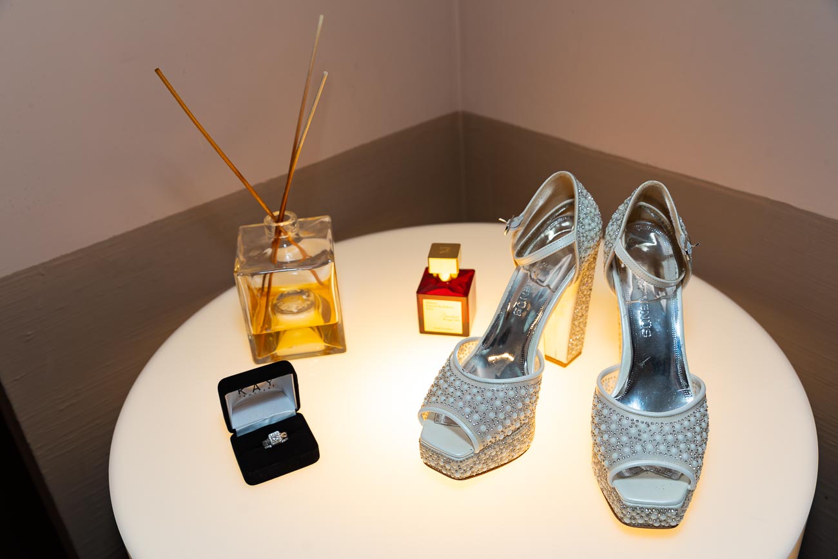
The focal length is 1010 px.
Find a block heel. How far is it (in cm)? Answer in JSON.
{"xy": [570, 318], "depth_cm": 82.2}
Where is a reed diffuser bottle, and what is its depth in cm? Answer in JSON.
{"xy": [285, 262], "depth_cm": 86.0}
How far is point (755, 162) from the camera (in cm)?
93.6
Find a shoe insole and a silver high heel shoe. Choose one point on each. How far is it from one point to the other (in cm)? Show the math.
Shoe insole: pixel (653, 353), depth ~ 79.6 cm
Silver high heel shoe: pixel (648, 369), depth ~ 79.0 cm
Offset in the image plane ~ 1.4 cm
Depth offset = 79.6 - 79.0 = 0.6 cm
Distance = sqrt(offset in the image plane**2 + depth offset**2) = sqrt(1.4**2 + 0.6**2) = 1.5 cm
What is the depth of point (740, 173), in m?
0.952
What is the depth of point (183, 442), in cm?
79.4
